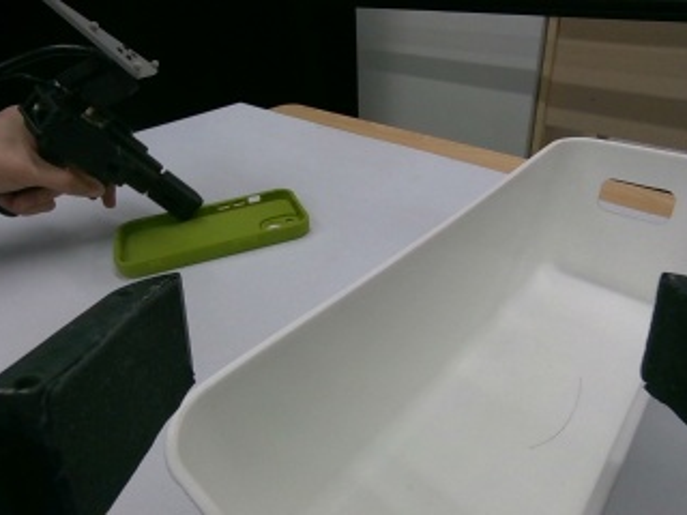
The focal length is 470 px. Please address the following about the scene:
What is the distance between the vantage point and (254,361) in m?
0.14

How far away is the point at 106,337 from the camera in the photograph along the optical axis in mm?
68

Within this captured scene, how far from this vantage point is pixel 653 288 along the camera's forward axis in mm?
273

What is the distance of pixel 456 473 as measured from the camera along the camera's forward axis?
201 mm

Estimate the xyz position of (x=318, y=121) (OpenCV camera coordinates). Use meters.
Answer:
(-0.036, -0.204, 0.702)

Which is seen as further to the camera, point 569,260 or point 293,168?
point 293,168

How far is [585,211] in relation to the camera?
0.936 ft

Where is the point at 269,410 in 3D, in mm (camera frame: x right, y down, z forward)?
(-24, 51, 155)

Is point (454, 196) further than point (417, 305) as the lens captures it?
Yes

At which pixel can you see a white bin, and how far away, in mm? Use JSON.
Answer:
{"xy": [477, 355], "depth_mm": 257}

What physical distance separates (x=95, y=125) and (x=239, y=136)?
27.8 centimetres

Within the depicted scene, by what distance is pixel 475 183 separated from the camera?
0.45 metres

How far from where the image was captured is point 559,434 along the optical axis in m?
0.21

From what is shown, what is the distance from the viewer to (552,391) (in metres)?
0.23

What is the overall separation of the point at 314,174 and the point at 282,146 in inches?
4.04

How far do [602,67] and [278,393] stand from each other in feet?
4.83

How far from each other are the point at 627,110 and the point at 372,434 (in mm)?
1423

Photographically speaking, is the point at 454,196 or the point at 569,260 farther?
the point at 454,196
